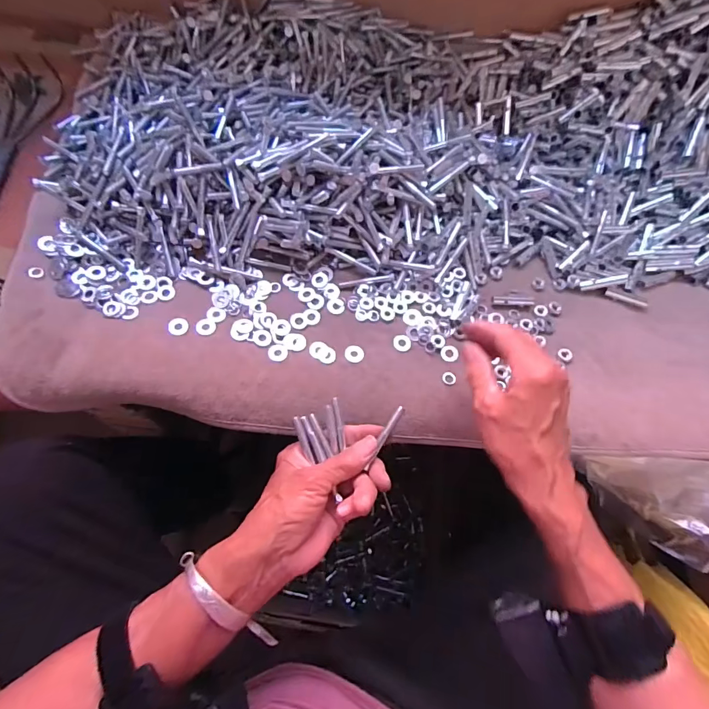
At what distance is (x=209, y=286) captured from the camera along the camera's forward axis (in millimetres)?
408

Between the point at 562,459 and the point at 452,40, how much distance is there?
0.532 m

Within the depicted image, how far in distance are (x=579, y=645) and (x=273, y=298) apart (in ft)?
1.168

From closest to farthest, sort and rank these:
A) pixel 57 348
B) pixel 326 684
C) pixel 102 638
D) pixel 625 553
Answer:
1. pixel 102 638
2. pixel 326 684
3. pixel 57 348
4. pixel 625 553

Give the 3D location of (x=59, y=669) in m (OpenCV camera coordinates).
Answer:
(-0.181, 0.193, 0.254)

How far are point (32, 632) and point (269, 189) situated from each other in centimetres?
43.1

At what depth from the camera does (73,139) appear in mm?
433

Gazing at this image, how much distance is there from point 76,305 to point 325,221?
0.250 meters

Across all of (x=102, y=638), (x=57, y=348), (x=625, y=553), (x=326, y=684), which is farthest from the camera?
(x=625, y=553)

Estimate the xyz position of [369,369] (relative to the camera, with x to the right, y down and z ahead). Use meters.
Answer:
(0.014, 0.014, 0.391)

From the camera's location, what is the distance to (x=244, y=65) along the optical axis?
0.457 metres

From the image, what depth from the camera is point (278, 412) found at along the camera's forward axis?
1.235 feet

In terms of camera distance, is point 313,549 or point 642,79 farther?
point 642,79

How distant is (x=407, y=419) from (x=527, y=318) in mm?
167

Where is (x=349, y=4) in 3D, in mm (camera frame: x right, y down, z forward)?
(-6, -418, 493)

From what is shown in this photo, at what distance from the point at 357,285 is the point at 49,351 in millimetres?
289

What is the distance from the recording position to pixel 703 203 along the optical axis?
43.7cm

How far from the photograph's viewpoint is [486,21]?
500mm

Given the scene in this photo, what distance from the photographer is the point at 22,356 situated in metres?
0.367

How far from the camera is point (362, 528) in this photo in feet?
2.082

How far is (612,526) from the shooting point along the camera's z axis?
50.2cm
